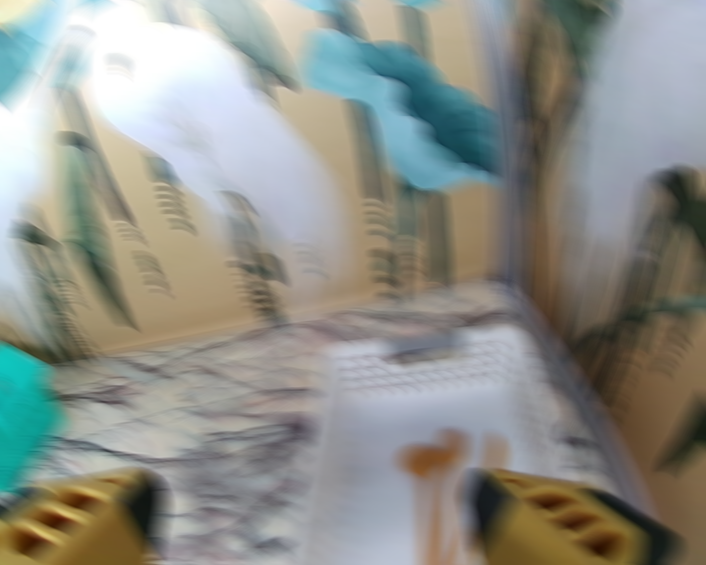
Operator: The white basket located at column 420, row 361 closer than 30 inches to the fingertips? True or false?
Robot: True.
